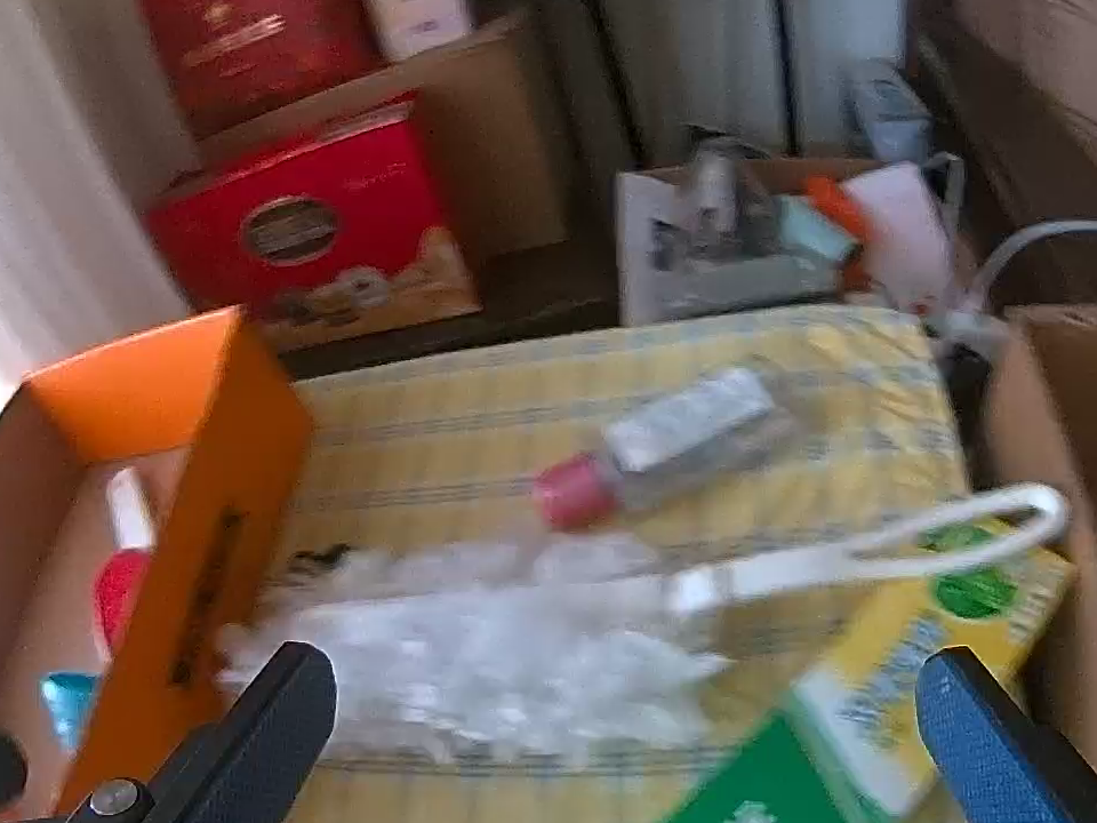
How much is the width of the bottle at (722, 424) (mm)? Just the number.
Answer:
42
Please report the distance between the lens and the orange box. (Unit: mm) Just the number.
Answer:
296
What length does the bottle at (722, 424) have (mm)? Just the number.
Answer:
121
